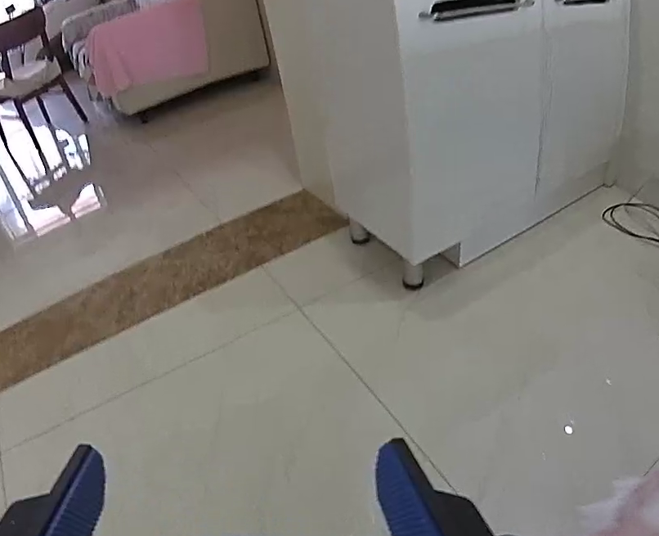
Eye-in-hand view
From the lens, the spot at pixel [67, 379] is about 1.071 m away.
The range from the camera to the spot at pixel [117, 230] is 1.586 m.
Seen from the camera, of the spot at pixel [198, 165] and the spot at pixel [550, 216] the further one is the spot at pixel [198, 165].
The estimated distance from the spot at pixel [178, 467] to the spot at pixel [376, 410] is 0.393 m.
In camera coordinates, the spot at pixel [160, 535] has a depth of 0.752 m.
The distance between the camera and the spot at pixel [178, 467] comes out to 0.863 m.
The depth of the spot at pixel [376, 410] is 0.937 m.
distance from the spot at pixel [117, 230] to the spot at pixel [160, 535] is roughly 1.112 m
